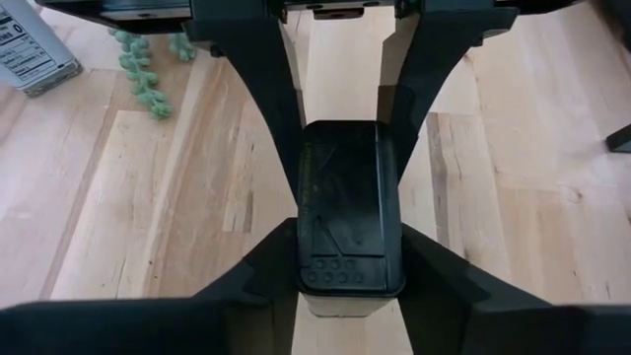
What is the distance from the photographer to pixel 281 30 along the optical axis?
0.092 metres

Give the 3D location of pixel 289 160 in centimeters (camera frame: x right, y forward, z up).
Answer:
(-1.0, 11.8, 0.7)

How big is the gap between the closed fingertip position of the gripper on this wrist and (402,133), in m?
0.041

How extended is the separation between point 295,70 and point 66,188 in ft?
0.588

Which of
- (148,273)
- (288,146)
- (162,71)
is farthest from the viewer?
(162,71)

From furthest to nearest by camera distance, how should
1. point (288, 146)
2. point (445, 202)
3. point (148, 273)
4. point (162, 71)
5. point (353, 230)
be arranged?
point (162, 71)
point (445, 202)
point (148, 273)
point (288, 146)
point (353, 230)

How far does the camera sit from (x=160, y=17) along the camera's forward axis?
107 mm

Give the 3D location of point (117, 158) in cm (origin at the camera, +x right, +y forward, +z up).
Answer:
(-13.2, 21.0, 1.4)

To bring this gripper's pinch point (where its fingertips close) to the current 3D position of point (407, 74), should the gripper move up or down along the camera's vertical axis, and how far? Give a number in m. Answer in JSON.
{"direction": "up", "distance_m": 0.053}

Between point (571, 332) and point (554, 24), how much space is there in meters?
0.339

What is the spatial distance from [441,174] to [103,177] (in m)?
0.223

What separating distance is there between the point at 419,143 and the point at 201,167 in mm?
150

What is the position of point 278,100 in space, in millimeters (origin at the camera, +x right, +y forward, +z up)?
(-13, 107, 27)

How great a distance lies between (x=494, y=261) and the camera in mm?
195

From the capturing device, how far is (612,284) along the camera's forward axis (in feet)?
0.635

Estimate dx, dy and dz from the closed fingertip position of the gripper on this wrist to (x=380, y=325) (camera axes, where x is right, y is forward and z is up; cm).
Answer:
(2.5, 6.9, -6.3)

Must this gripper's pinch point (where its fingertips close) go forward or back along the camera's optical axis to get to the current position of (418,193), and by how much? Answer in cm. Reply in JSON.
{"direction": "forward", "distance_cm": 10.2}

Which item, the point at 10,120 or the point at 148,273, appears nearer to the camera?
the point at 148,273

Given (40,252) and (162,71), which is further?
(162,71)

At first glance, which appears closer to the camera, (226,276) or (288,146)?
(226,276)

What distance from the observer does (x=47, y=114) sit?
0.220 meters

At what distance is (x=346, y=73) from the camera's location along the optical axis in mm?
247

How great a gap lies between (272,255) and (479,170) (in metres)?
0.191

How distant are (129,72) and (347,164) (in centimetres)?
20.4

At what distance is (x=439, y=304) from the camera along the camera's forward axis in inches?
2.81

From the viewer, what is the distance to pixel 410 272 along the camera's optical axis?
8.6cm

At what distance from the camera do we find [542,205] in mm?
212
